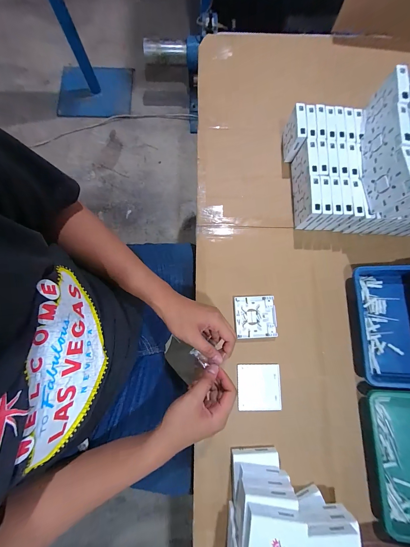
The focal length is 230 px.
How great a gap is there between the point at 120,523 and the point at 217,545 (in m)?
1.014

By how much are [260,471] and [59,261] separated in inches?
19.02

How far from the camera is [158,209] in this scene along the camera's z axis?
1347 millimetres

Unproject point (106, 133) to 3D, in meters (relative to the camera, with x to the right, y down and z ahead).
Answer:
(-0.616, -0.873, 1.450)

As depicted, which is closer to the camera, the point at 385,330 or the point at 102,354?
the point at 102,354

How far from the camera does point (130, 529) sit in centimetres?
106.1

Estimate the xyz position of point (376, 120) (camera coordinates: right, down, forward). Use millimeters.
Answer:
(345, -309, 469)

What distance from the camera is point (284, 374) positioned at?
1.848 ft

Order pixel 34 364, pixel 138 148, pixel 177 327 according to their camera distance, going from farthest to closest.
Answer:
pixel 138 148 > pixel 177 327 > pixel 34 364

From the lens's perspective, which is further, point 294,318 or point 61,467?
point 294,318

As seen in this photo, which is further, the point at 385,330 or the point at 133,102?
the point at 133,102

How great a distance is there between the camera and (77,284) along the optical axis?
1.068 feet

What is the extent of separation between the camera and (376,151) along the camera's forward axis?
1.486ft

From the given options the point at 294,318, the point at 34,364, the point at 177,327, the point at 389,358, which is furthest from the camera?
the point at 294,318

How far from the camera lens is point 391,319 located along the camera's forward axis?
0.493 m

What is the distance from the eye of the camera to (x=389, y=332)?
487 millimetres

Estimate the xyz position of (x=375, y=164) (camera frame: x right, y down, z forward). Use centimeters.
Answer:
(33.3, -21.4, 45.6)

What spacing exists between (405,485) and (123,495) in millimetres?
1149

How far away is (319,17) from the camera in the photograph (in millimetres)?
1273

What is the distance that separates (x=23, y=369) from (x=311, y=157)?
1.937ft

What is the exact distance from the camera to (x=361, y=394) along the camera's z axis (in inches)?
18.76

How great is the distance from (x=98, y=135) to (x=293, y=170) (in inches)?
54.20

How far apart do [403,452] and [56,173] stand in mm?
760
